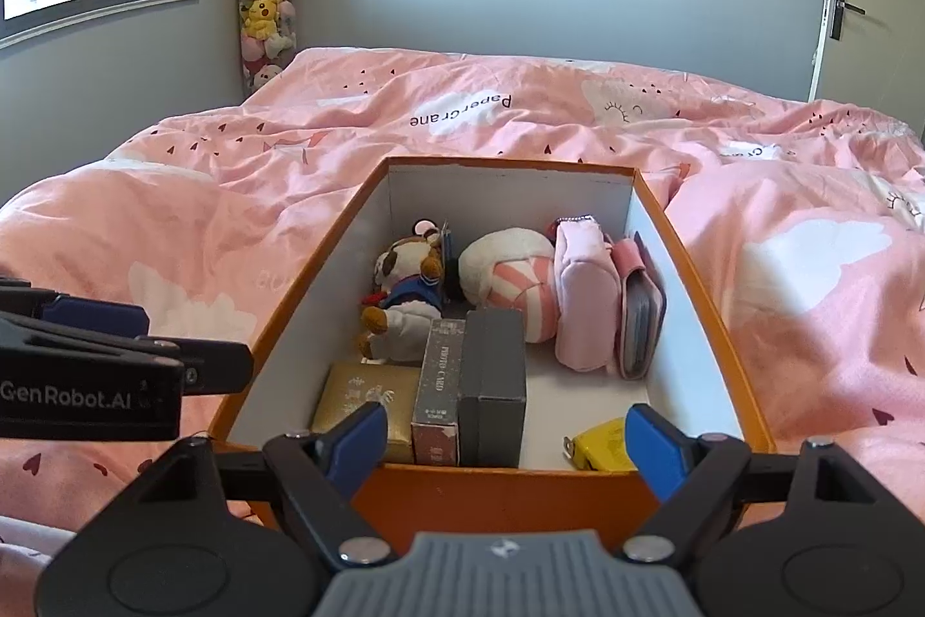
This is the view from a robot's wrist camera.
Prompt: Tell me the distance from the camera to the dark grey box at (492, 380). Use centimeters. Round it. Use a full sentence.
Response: From the viewpoint of this photo, the dark grey box at (492, 380) is 24 cm away.

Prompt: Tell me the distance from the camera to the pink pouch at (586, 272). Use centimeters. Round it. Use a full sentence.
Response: From the viewpoint of this photo, the pink pouch at (586, 272) is 31 cm away.

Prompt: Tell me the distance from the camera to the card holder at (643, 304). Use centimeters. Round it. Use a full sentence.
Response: From the viewpoint of this photo, the card holder at (643, 304) is 31 cm away.

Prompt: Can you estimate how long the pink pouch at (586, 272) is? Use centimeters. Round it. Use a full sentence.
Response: The longest measurement of the pink pouch at (586, 272) is around 11 cm.

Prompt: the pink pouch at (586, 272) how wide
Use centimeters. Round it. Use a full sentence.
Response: For the pink pouch at (586, 272), the width is 4 cm.

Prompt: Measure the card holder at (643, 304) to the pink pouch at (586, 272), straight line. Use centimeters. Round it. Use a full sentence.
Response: The direct distance between the card holder at (643, 304) and the pink pouch at (586, 272) works out to 4 cm.

